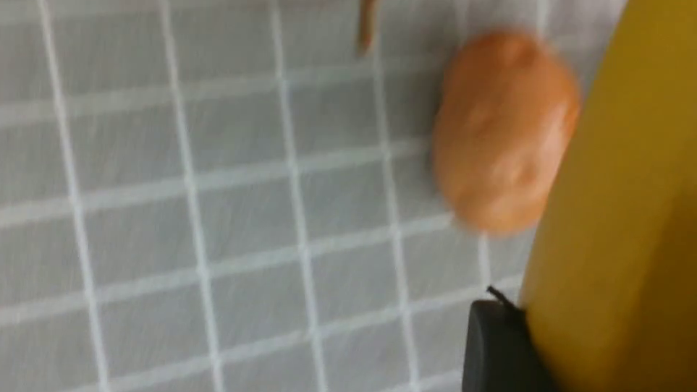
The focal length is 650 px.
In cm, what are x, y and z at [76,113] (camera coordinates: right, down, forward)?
(-11.3, -3.4, 27.0)

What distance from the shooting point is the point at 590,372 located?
3.24 inches

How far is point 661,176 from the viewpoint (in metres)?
0.08

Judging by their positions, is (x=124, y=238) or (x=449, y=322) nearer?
(x=124, y=238)

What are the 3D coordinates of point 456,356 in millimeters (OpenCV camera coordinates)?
(58, 86, 351)

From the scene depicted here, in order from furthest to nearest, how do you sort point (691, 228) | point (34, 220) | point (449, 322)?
point (449, 322) → point (34, 220) → point (691, 228)

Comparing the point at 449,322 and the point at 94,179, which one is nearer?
the point at 94,179

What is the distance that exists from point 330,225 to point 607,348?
9.53 inches

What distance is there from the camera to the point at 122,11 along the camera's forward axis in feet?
0.90

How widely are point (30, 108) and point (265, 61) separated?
0.10 metres

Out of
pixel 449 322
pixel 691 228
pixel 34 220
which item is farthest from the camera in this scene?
pixel 449 322

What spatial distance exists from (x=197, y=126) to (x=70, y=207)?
6.2 cm

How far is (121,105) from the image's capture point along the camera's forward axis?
276 millimetres

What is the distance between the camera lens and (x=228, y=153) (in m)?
0.29

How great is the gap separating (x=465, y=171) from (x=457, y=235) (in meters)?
0.06

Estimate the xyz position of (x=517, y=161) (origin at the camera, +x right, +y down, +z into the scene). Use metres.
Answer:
(0.076, -0.015, 0.294)

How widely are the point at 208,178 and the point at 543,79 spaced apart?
0.16m

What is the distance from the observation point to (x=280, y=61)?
0.30 m

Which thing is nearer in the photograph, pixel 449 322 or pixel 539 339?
pixel 539 339

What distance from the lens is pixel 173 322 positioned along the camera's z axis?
11.41 inches

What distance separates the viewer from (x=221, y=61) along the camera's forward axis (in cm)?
29.0

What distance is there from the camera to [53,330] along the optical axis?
0.27 m

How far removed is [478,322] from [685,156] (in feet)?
0.15
